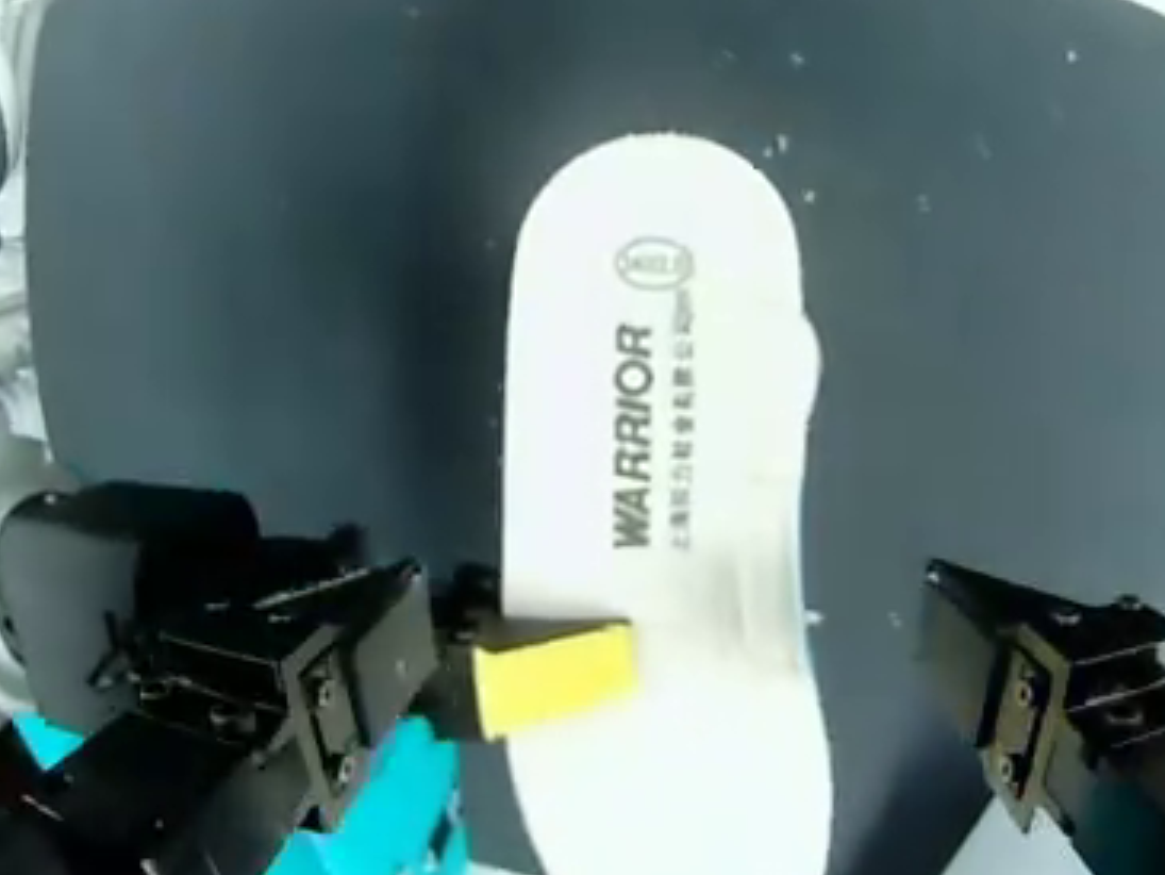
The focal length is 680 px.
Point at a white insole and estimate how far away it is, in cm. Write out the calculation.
Pixel: (662, 340)
Edge pixels: (506, 560), (797, 552)
Span in the image = √((797 − 506)² + (560 − 552)²) = 291 px
Physical span ≈ 6.6 cm
Depth = focal length × physical span ÷ span in the image = 680 × 6.6 ÷ 291 = 15.4 cm
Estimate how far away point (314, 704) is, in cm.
6.5
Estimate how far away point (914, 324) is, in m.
0.278
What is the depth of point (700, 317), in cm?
14.8
